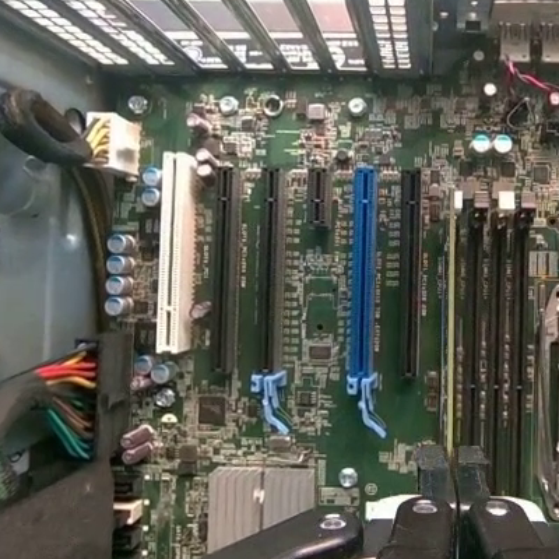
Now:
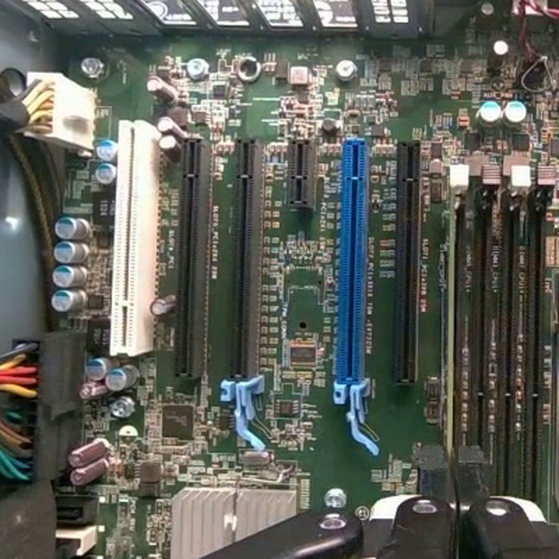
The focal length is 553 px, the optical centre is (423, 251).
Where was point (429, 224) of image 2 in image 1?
[429, 240]
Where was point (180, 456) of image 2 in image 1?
[214, 440]
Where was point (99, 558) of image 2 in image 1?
[145, 527]
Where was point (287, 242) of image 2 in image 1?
[306, 255]
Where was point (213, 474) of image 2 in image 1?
[242, 455]
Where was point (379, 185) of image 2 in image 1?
[385, 206]
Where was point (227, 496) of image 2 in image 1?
[255, 474]
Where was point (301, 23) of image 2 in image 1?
[317, 65]
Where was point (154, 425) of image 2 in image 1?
[191, 413]
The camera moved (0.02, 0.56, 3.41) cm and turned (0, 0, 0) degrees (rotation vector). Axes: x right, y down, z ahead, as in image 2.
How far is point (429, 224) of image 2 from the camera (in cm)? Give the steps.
Same point in image 1: (429, 240)
Lens distortion: small
Without the rotation = (429, 240) rotated by (0, 0, 0) degrees = (429, 240)
Disparity in y = 240 - 224 = 16 px
Pixels from centre = 240 - 251 = -11 px
Depth = (focal length × move down - pixels from centre × move ahead) / disparity = (553 × 0.56 - (-11) × 3.41) / 16 = (309.68 - (-37.51)) / 16 = 347.19 / 16 = 21.7 cm
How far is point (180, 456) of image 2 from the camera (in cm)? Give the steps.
Same point in image 1: (214, 440)
Lens distortion: small
Without the rotation = (214, 440) rotated by (0, 0, 0) degrees = (214, 440)
Disparity in x = 214 - 180 = 34 px
Pixels from centre = 214 - 423 = -209 px
Depth = (focal length × move right - pixels from centre × move ahead) / disparity = (553 × 0.02 - (-209) × 3.41) / 34 = (11.06 - (-712.69)) / 34 = 723.75 / 34 = 21.3 cm
